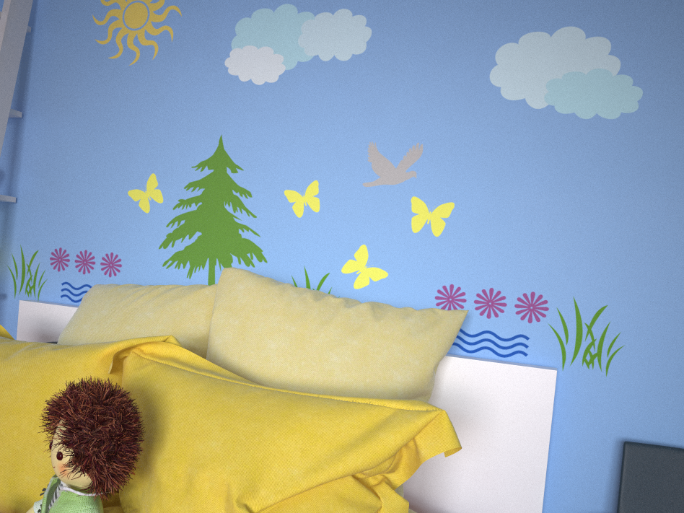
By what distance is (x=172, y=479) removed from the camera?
994 mm

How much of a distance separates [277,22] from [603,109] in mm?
880

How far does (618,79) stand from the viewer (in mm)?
1496

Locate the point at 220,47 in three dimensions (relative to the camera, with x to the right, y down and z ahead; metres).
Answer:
(-0.34, -0.59, 1.84)

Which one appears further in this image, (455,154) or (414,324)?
(455,154)

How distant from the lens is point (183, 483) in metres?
0.98

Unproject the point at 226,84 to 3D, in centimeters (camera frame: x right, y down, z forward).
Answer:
(-32, -48, 182)

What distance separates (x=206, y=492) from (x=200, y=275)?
931mm

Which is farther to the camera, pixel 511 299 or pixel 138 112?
pixel 138 112

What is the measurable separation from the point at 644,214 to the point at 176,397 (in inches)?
43.0

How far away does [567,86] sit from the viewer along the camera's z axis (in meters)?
1.53

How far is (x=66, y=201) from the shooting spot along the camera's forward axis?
198 cm

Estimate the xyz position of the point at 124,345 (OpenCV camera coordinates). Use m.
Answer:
(-0.42, 0.17, 1.23)

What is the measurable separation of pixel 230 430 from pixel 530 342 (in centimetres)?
81

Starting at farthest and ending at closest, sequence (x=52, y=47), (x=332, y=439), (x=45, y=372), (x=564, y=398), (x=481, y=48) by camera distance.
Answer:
(x=52, y=47)
(x=481, y=48)
(x=564, y=398)
(x=45, y=372)
(x=332, y=439)

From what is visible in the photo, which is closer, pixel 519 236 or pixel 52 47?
pixel 519 236

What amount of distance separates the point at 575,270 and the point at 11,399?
123cm

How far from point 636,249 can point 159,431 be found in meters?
1.10

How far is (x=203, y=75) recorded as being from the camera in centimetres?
185

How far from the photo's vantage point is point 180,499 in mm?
973

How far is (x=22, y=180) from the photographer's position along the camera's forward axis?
2044mm

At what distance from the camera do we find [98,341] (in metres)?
1.48

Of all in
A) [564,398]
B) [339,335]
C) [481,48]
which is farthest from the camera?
[481,48]
